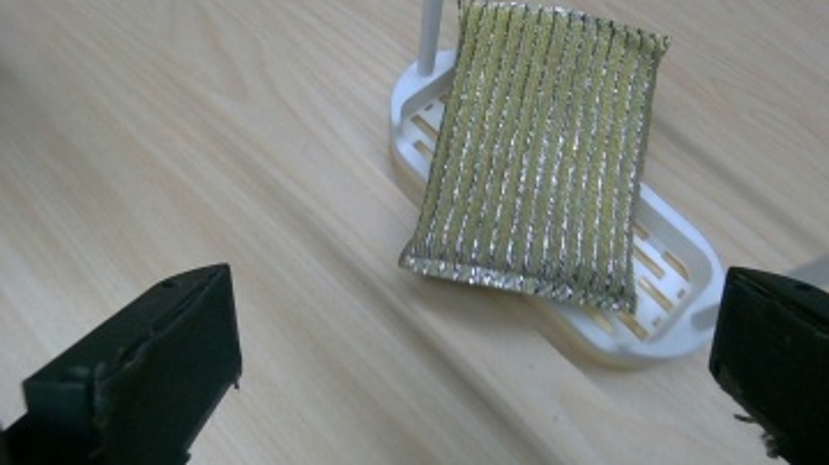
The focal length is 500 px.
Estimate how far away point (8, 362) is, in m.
0.198
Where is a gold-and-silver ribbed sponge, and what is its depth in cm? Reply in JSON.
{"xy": [530, 194], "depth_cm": 20.2}
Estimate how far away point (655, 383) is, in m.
0.208
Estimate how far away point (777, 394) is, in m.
0.075
